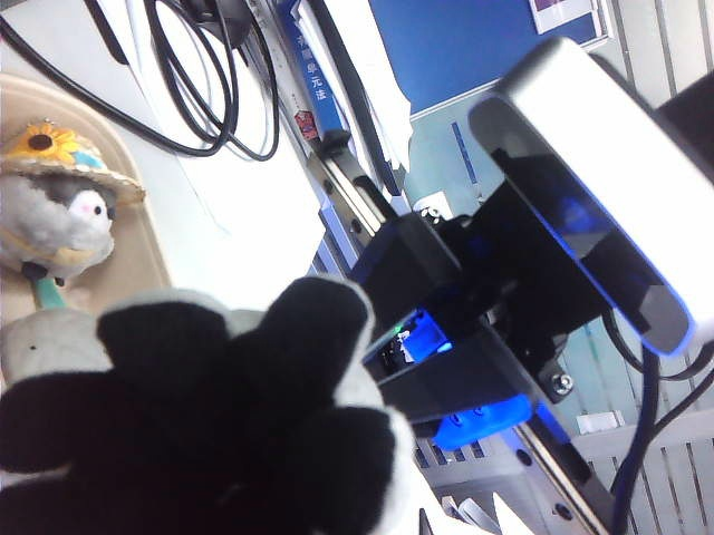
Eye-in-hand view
farther-by the surface at 253,96 vs the surface at 391,399	428 millimetres
3D distance between the surface at 329,101 and the surface at 396,130	144 millimetres
the surface at 253,96 → the surface at 476,194 length	589 millimetres
